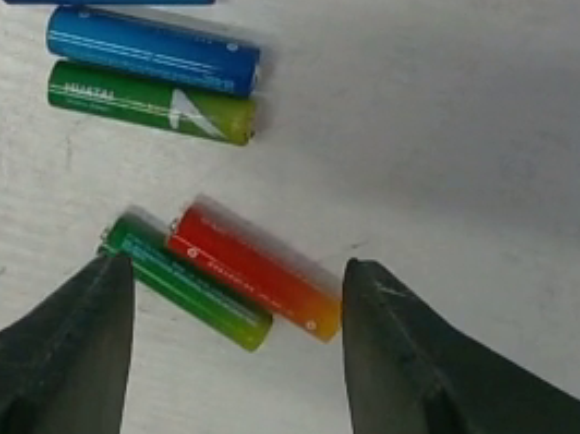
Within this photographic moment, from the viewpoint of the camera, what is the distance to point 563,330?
0.199 meters

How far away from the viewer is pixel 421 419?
0.266 feet

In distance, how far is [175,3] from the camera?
165mm

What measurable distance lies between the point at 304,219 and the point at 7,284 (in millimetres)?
77

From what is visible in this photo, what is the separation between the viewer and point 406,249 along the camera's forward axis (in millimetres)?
194

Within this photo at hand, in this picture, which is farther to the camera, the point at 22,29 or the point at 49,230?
the point at 49,230

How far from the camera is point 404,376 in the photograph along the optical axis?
0.092 m

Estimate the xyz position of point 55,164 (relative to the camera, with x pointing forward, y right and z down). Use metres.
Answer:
(0.194, -0.054, -0.012)

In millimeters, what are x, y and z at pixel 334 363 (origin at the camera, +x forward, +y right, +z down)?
(210, 11, 35)

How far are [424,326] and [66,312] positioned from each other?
0.150ft

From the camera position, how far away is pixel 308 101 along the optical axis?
181 mm

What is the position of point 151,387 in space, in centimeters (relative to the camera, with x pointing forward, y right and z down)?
(22.0, -3.5, 4.3)

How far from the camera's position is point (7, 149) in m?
0.194

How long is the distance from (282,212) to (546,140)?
58 mm

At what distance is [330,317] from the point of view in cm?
19.7

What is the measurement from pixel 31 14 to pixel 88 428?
10.6 centimetres

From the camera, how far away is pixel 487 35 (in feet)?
0.558

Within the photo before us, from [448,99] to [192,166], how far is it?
0.057m

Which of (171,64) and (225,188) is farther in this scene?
(225,188)

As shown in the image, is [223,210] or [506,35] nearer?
[506,35]
